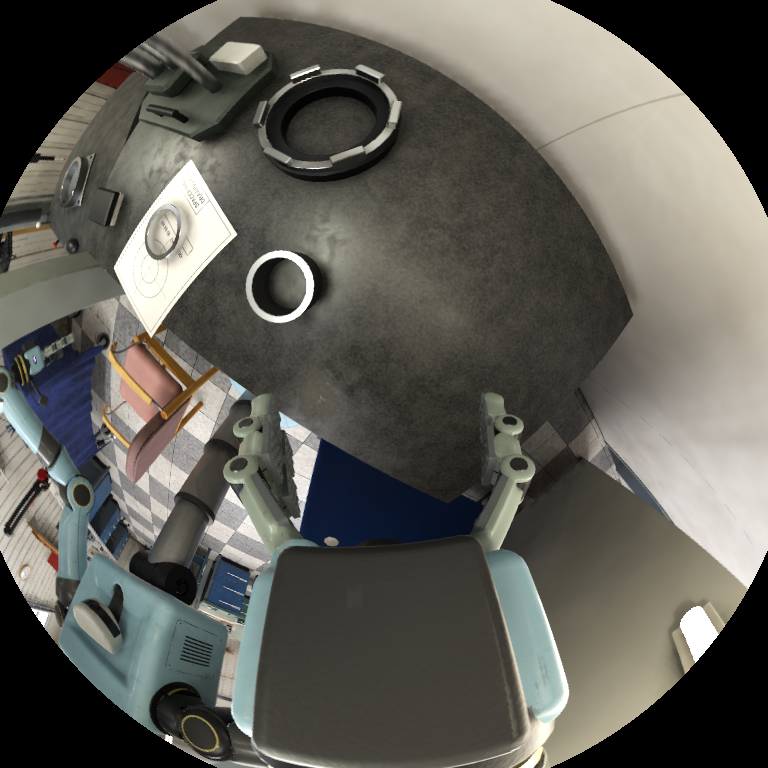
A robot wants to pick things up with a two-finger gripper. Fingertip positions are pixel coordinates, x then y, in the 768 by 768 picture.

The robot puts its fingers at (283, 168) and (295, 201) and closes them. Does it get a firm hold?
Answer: No

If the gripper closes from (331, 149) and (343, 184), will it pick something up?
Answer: Yes

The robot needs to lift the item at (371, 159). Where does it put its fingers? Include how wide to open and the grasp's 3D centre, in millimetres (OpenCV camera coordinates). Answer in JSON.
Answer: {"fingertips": [[349, 144], [361, 178]], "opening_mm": 60, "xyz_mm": [-38, -298, 243]}

